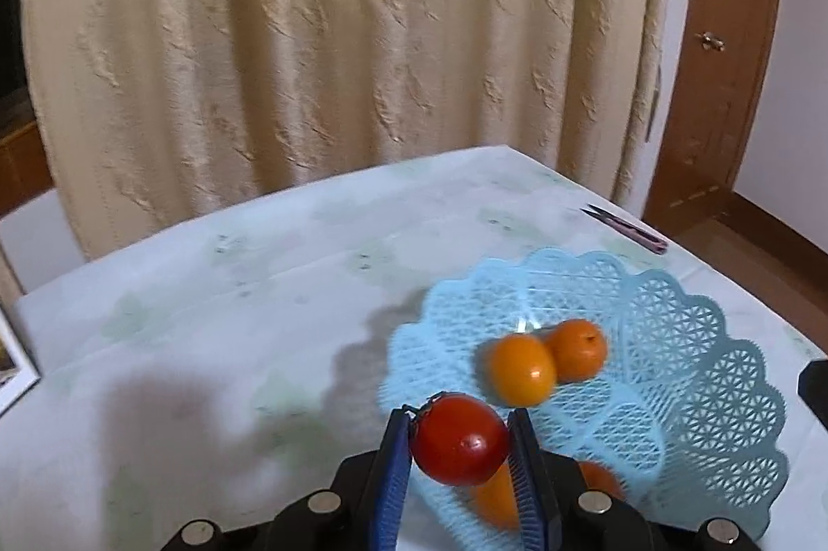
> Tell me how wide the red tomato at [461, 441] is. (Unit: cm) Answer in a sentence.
The physical width of the red tomato at [461, 441] comes out to 2.6 centimetres.
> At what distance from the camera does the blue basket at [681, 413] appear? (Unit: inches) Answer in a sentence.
From the lens, the blue basket at [681, 413] is about 9.2 inches away.
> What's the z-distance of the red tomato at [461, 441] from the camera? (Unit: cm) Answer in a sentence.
The red tomato at [461, 441] appears at a camera distance of 10.9 centimetres.
